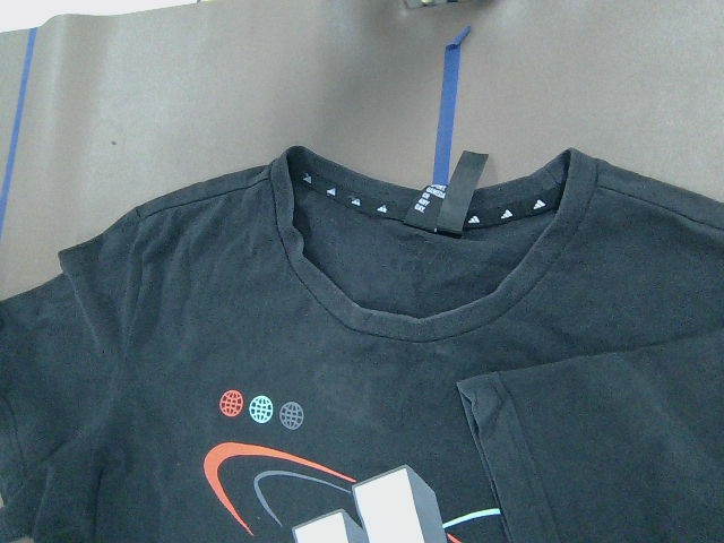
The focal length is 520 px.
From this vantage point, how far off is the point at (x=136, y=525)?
36.7 cm
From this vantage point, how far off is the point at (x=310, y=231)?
35.9 cm
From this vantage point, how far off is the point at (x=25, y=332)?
43.7 cm
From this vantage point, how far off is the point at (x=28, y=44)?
48.7 cm
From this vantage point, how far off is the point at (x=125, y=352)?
39.5 cm
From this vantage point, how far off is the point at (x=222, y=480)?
35.5 cm
